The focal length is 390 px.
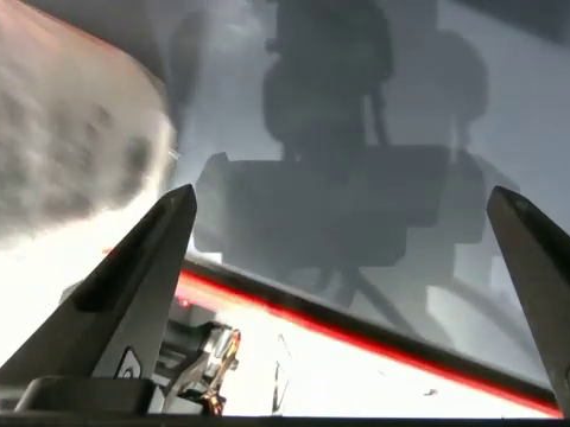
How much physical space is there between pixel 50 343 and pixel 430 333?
143 mm

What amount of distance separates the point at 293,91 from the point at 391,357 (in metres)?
0.120

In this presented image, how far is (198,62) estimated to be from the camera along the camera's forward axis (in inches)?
6.42

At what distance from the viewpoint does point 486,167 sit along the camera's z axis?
158 millimetres

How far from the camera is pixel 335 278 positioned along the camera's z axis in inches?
6.53

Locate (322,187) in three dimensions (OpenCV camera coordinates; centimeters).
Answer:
(1.6, -1.1, 16.4)

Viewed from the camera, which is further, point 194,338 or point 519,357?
point 194,338

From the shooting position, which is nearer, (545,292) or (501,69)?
(545,292)

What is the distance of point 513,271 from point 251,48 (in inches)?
5.02

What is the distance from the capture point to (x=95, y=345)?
0.072 meters

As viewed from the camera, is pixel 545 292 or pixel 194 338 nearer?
pixel 545 292

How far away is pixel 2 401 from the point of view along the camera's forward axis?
0.067 metres

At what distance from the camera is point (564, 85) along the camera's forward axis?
15.4cm

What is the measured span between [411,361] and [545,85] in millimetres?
129

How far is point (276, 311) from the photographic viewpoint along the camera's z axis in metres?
0.170

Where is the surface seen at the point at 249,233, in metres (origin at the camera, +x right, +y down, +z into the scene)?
(-0.014, 0.008, 0.167)

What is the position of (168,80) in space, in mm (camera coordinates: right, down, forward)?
(-48, -55, 164)

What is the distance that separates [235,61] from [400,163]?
8.0cm

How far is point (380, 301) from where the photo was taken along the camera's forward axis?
16.5 centimetres

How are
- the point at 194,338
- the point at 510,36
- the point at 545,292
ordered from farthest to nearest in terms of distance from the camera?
1. the point at 194,338
2. the point at 510,36
3. the point at 545,292

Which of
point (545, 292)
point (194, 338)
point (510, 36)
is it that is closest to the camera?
point (545, 292)

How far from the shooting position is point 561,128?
0.509ft

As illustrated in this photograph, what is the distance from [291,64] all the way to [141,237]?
9.9 cm
